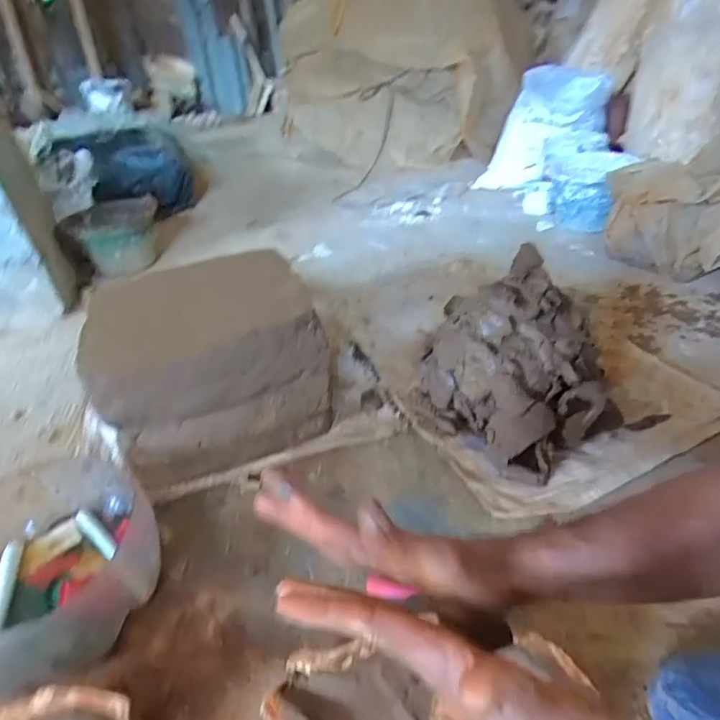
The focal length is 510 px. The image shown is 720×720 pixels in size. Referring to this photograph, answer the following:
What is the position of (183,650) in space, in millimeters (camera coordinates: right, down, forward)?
(-191, 315, 549)

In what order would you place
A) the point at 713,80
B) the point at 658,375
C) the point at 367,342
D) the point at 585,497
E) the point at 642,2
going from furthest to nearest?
the point at 642,2, the point at 713,80, the point at 367,342, the point at 658,375, the point at 585,497

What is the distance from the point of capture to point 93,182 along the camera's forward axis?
147.7 cm

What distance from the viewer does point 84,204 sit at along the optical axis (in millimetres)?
1395

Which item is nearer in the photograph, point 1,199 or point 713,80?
point 1,199

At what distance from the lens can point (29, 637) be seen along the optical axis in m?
0.488

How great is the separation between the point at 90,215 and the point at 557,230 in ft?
4.120

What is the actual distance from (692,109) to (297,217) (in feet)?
3.905

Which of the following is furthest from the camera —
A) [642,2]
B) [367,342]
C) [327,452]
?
[642,2]

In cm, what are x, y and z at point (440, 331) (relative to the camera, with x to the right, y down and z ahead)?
(13.5, -4.7, 84.2)

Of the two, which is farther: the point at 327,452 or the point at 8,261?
the point at 8,261

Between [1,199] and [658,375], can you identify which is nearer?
[658,375]

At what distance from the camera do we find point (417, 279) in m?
1.181

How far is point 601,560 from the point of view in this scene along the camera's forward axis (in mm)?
309

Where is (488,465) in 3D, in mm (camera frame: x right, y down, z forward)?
(182, 149, 718)

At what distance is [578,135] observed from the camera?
1.455m

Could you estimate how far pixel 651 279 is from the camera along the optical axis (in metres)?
1.087

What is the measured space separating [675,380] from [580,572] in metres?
0.655

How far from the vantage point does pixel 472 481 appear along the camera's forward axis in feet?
2.302

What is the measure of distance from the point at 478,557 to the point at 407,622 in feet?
0.217

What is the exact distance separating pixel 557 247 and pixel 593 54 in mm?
699

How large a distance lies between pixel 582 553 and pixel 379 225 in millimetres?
1375

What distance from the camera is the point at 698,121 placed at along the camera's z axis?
1.372 meters
